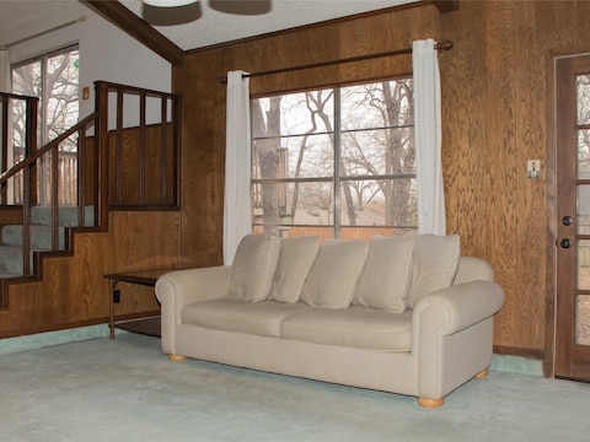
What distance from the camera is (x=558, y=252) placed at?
3773 millimetres

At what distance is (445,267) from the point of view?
3632mm

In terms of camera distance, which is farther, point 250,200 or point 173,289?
point 250,200

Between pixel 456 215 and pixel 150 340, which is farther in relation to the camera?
pixel 150 340

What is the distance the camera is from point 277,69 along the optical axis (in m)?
5.08

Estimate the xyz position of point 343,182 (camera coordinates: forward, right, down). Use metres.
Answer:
(4.88, 0.39, -0.31)

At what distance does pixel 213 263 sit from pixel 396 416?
2.89 metres

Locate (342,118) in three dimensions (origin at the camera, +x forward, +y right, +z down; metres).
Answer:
(4.87, 0.38, -0.82)

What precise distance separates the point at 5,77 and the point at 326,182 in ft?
16.3

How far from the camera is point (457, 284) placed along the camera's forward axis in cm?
374

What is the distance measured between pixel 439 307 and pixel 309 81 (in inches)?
98.2

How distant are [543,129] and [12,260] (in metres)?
4.30

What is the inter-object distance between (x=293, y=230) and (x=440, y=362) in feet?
7.61

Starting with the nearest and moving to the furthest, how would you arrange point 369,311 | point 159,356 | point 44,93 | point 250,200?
point 369,311 → point 159,356 → point 250,200 → point 44,93

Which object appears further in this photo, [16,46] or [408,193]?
[16,46]

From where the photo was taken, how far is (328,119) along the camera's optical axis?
4.96m

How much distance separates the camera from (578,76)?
372cm

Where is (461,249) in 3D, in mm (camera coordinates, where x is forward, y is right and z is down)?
(4158, 1140, 198)

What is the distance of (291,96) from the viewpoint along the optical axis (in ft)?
17.1

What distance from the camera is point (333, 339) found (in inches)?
135

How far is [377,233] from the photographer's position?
4.71 metres

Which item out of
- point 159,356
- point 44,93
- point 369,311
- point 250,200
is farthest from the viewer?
point 44,93

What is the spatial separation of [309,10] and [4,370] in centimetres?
333
